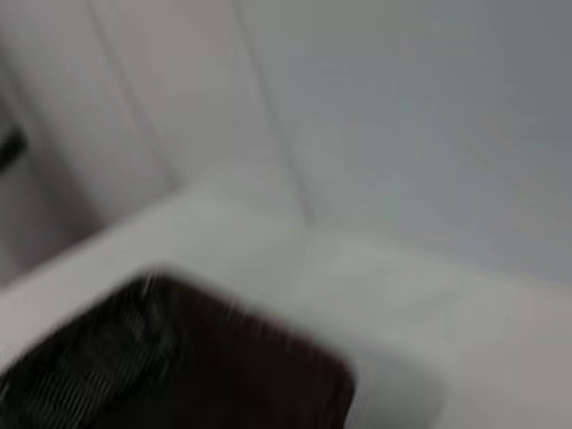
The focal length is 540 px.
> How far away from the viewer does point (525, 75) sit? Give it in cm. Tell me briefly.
Estimated at 38 cm.
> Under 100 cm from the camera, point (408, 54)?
yes
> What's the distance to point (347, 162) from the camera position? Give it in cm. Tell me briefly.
About 55 cm.
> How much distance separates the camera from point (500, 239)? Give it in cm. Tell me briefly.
About 47 cm from the camera.
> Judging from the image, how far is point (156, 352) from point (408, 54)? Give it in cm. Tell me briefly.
About 35 cm, straight-line.
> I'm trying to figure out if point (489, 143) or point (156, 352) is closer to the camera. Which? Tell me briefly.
Point (489, 143) is in front.
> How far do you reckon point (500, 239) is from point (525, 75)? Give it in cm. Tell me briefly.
Just about 15 cm.
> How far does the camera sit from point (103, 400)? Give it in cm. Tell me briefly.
49 cm.
